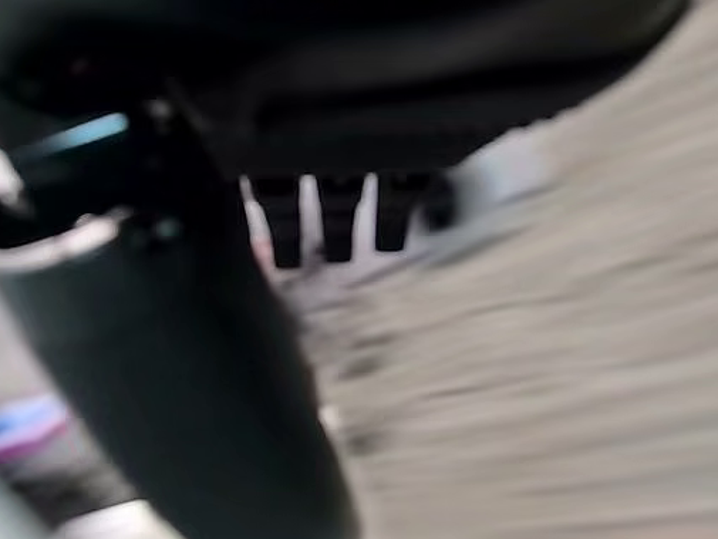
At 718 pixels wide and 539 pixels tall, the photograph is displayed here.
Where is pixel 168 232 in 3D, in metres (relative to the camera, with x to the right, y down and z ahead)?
(-0.030, -0.006, 0.066)

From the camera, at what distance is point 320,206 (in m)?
0.143

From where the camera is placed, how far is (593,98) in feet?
0.190

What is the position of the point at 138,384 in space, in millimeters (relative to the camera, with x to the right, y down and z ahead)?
(-39, 20, 73)

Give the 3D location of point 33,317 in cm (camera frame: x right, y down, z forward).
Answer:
(-5.1, 0.8, 6.4)

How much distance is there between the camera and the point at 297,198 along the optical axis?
0.131 meters

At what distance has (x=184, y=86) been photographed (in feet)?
0.186

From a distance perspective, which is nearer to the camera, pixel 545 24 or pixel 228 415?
pixel 545 24

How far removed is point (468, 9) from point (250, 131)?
0.037 metres

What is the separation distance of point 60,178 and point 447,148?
0.060 metres

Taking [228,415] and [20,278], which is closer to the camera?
[20,278]

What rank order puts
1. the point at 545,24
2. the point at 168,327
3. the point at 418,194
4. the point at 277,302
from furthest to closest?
the point at 418,194 > the point at 277,302 > the point at 168,327 > the point at 545,24

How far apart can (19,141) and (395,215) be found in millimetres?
102

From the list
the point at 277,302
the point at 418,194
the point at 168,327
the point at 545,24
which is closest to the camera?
the point at 545,24

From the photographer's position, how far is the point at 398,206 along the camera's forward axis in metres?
0.136

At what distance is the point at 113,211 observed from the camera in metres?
0.067

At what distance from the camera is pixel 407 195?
0.127m

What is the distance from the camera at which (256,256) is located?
84mm

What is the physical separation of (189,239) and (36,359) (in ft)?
0.110

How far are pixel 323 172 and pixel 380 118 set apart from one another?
0.83 inches

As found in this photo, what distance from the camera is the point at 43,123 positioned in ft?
0.197

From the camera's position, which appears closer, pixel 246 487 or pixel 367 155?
pixel 367 155

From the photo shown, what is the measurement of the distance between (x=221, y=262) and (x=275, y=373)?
27 mm
